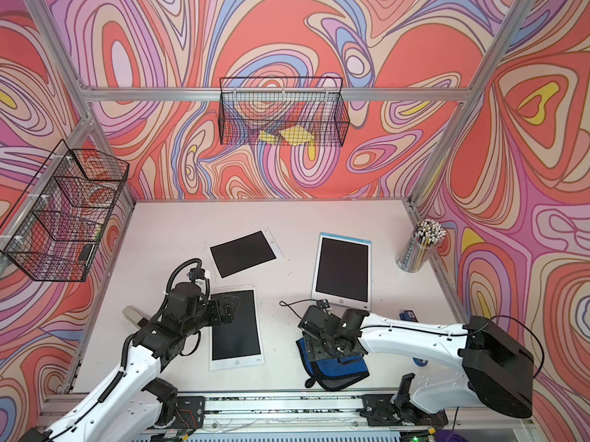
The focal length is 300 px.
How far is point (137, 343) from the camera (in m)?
0.561
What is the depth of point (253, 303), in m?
0.940
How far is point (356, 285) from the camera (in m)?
0.975
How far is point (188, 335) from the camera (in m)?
0.662
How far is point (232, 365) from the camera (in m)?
0.823
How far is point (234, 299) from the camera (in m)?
0.776
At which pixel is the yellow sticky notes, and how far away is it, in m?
(295, 135), 0.930 m
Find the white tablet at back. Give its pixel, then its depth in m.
(248, 251), 1.073 m
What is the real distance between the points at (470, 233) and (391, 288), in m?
0.293
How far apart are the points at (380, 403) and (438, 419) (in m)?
0.136
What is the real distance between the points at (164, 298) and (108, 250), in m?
0.597
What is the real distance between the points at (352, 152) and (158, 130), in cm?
70.5
